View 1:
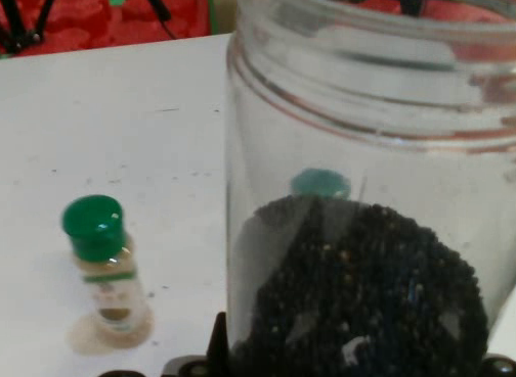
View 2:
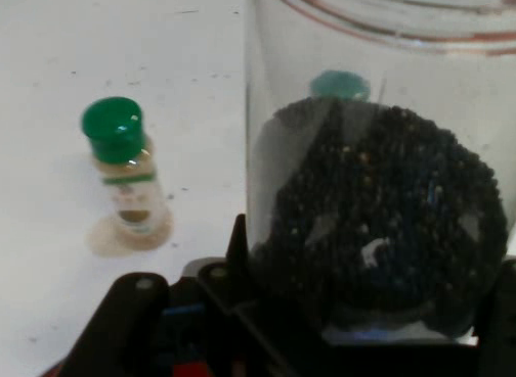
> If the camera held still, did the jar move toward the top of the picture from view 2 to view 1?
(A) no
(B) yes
(A)
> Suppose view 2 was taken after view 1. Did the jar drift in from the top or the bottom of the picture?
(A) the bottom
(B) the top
(A)
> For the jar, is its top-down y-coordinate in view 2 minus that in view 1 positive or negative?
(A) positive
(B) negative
(B)
